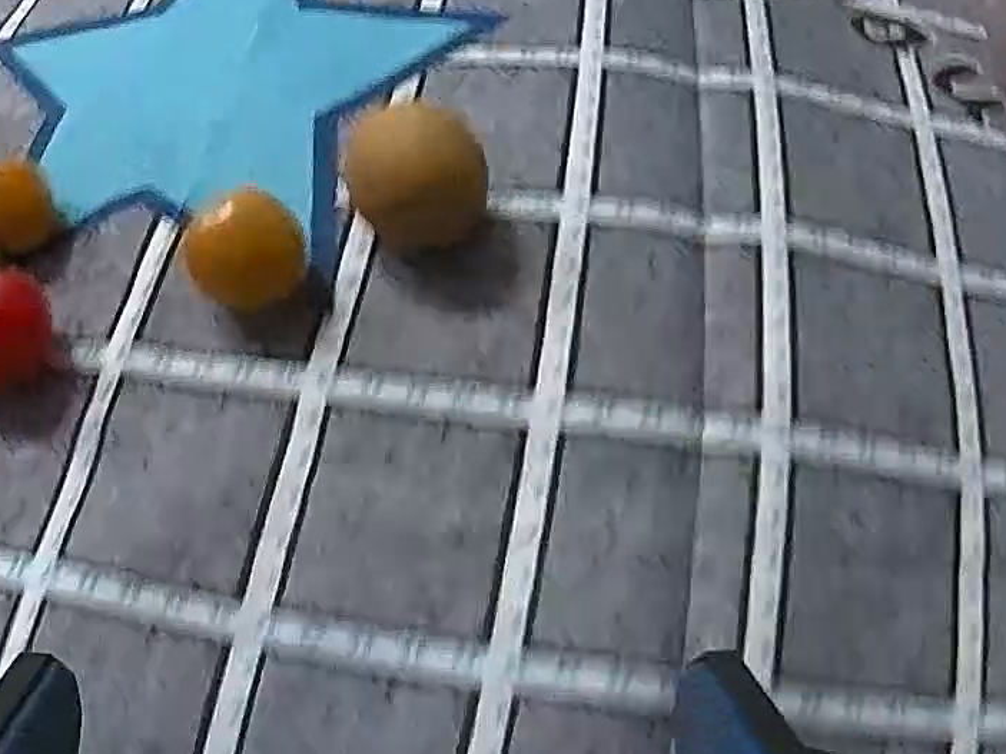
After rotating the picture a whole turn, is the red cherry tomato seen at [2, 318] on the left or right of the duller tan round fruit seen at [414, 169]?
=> left
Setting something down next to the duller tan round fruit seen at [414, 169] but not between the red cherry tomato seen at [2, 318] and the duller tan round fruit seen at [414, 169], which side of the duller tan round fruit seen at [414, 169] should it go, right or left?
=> right
